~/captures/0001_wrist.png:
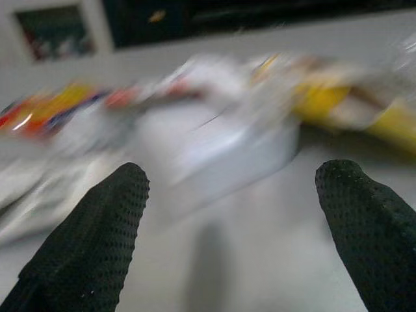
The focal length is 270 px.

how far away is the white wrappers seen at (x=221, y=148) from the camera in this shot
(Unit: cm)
Close to 17.4 cm.

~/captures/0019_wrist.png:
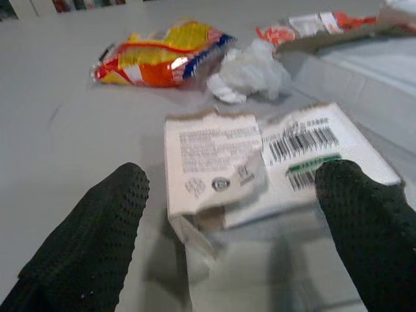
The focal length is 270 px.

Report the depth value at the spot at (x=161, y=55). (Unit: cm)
24.8 cm, roughly.

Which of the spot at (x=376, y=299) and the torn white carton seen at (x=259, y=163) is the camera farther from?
My answer is the torn white carton seen at (x=259, y=163).

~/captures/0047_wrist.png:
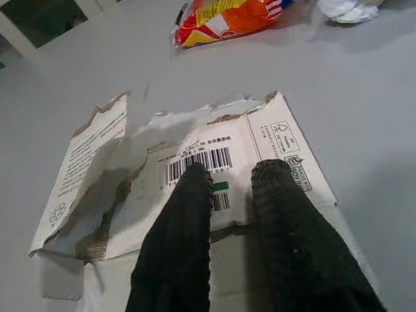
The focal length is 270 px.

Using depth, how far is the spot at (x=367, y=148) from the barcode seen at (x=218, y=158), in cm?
Looks like 6.2 cm.

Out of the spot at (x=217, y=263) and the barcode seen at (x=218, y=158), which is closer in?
That's the spot at (x=217, y=263).

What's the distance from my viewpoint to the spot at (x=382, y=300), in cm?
About 6.9 cm.

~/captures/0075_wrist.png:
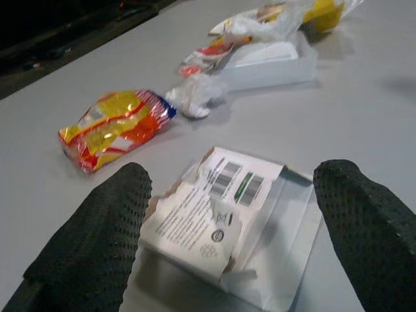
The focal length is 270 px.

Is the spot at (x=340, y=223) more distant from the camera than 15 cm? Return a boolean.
False

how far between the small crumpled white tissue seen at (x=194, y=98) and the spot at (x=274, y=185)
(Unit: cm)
Somewhere around 14.8 cm.

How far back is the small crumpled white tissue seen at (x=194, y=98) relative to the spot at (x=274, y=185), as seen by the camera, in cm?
It's 10.0 cm farther away.

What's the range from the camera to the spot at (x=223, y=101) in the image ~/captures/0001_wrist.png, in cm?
Somewhere near 21.8 cm.

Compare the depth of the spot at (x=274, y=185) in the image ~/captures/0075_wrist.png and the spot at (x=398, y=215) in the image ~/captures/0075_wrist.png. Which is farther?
The more distant is the spot at (x=274, y=185) in the image ~/captures/0075_wrist.png.

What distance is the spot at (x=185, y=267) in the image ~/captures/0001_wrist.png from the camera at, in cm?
That's 13.3 cm.

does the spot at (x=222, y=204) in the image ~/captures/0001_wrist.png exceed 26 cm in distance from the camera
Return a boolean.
False

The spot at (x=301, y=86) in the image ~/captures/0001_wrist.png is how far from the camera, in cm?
About 18.5 cm.

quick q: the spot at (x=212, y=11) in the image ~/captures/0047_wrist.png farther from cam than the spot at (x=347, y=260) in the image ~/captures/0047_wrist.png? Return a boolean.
True

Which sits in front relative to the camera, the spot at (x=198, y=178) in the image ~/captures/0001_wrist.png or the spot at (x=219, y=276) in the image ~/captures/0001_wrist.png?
The nearer one is the spot at (x=219, y=276) in the image ~/captures/0001_wrist.png.

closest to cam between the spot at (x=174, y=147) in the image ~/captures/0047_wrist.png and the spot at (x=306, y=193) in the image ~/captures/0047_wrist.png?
Pretty sure it's the spot at (x=306, y=193) in the image ~/captures/0047_wrist.png.

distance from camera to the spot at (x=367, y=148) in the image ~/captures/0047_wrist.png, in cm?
9.8 cm, roughly.

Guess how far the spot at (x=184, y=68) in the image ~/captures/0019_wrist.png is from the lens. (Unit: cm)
It's roughly 21.8 cm from the lens.

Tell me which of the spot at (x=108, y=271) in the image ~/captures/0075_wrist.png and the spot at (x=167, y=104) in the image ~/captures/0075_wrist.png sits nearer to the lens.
That would be the spot at (x=108, y=271) in the image ~/captures/0075_wrist.png.

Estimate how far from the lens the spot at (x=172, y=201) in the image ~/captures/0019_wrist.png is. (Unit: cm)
It's about 11.0 cm away.

